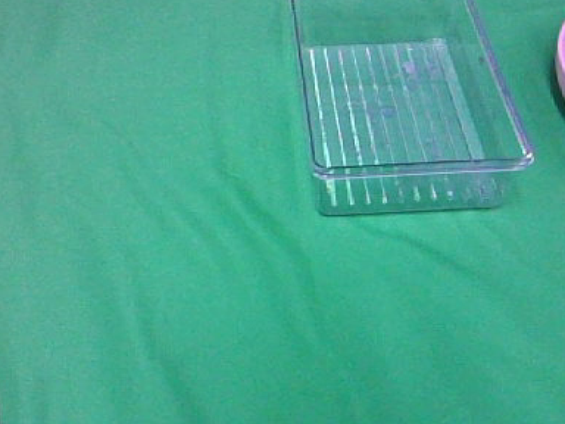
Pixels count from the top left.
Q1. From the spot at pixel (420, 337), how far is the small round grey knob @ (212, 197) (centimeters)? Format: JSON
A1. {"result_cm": null}

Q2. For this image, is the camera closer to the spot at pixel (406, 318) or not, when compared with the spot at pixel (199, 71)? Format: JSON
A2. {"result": true}

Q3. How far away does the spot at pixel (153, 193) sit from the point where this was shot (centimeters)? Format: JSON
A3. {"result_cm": 47.6}

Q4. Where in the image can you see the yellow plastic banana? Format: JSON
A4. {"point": null}

